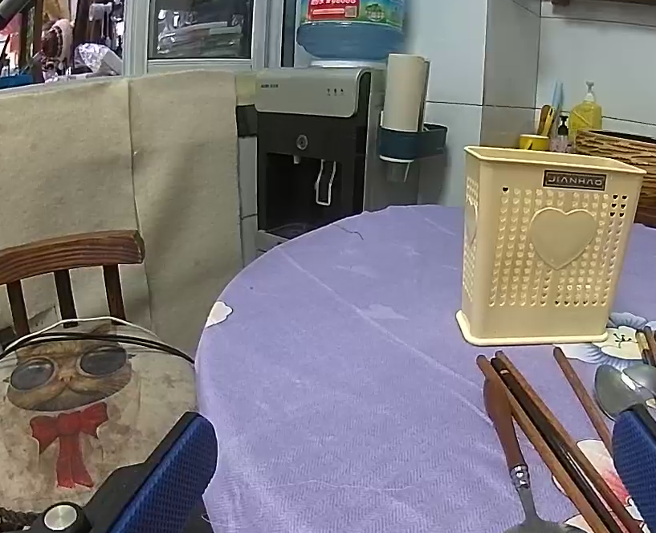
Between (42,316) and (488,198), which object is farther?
(42,316)

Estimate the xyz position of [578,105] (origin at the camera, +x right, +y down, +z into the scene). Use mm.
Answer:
(699, -469, 1222)

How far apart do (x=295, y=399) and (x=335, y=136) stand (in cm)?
80.7

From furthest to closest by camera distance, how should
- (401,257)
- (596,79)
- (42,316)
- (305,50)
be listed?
(596,79) > (305,50) > (42,316) > (401,257)

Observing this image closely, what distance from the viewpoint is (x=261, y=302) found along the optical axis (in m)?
0.472

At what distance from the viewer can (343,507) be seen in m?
0.233

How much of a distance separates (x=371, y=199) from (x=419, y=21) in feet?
1.603

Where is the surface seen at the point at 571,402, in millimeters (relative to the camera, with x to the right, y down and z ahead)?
(166, 96, 303)

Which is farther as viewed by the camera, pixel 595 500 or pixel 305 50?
pixel 305 50

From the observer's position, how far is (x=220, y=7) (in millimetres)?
1147

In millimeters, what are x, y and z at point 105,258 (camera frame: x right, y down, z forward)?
(-311, -12, 637)

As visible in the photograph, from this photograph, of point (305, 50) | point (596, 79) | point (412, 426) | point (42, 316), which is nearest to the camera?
point (412, 426)

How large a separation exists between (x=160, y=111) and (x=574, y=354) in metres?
0.955

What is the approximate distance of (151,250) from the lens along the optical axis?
3.507ft

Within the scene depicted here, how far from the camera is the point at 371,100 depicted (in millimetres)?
1005

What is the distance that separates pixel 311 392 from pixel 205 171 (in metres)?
0.907

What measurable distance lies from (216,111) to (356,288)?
79.3 centimetres

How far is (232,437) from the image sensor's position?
28.9 cm

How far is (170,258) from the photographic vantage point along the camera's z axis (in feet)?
3.650

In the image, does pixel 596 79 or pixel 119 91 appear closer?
pixel 119 91

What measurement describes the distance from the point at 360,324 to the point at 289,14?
3.550ft

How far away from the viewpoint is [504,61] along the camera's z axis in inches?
44.60

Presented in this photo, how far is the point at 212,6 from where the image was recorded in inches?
44.47
